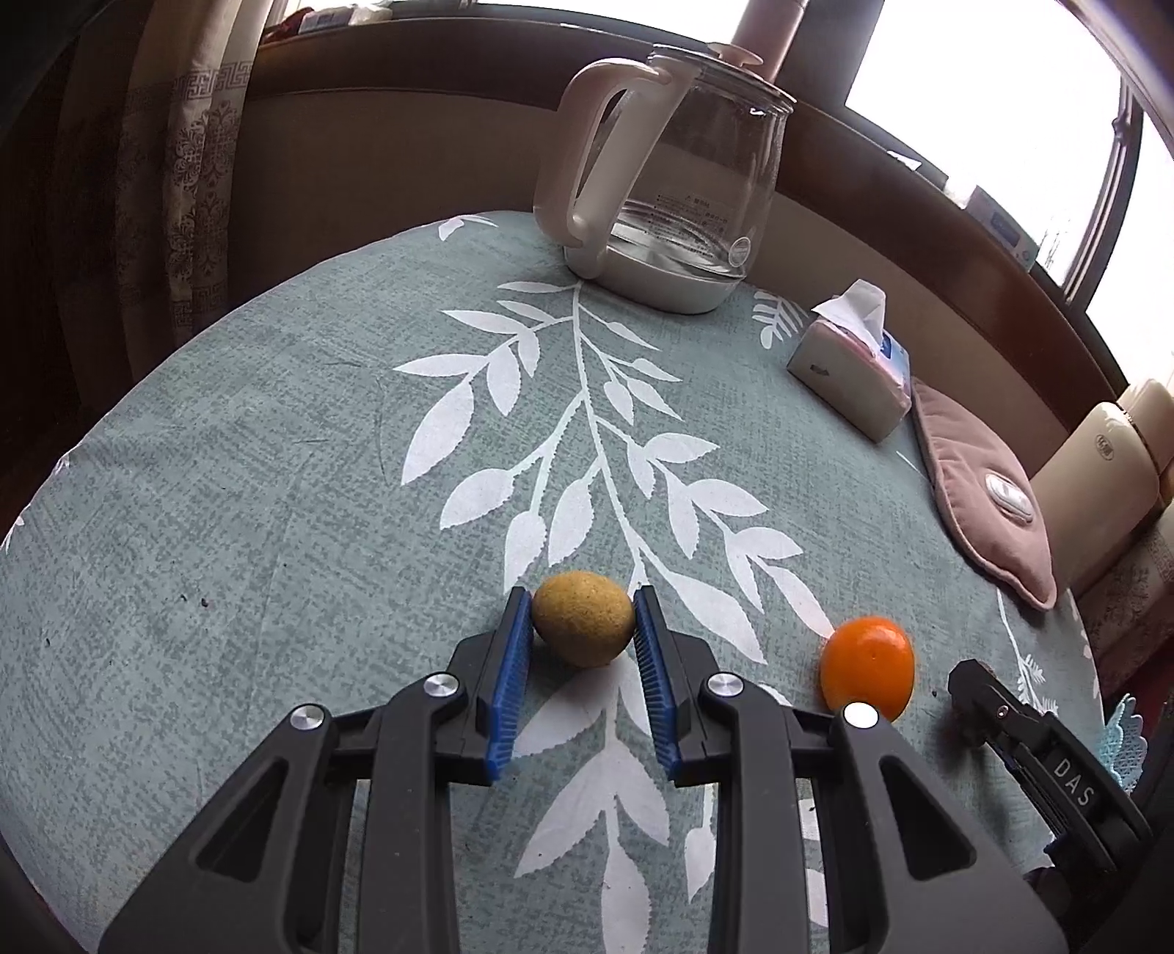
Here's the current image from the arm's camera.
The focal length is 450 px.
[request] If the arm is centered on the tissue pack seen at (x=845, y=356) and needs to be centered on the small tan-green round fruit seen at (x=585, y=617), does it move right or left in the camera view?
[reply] left
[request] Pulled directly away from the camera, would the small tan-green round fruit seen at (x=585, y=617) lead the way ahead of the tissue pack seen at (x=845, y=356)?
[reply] no
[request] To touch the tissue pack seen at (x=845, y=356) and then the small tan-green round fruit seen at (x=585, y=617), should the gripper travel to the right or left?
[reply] left
